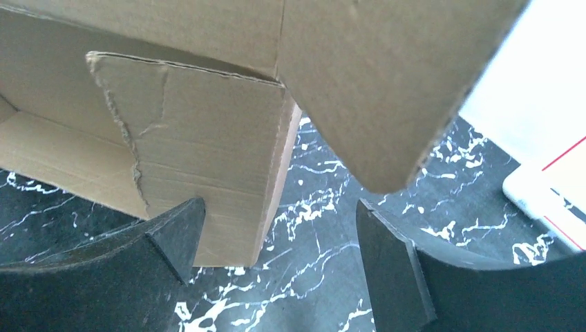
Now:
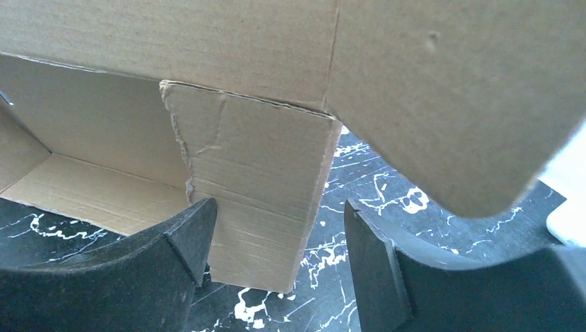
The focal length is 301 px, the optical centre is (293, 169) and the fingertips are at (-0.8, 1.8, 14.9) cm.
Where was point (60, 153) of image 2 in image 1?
[25, 111]
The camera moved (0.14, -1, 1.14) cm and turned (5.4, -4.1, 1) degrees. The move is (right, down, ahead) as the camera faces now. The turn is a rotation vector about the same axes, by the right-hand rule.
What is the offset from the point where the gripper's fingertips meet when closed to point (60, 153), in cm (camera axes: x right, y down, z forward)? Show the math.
In image 1: (25, 111)
Lens distortion: small
Without the rotation = (25, 111) rotated by (-5.4, 4.1, -1) degrees = (64, 147)
Shift in y = 147 - 153 = -6 px, too small to triangulate
Depth ~ 28.9 cm
Right of the camera ~ -22.7 cm
Down from the camera ~ -1.5 cm
From the fingertips = (right, down, depth) - fingertips = (-22.7, -1.5, 28.9) - (-0.8, 1.8, 14.9) = (-21.9, -3.3, 14.0) cm
If I closed now, would that point be between the fingertips? no
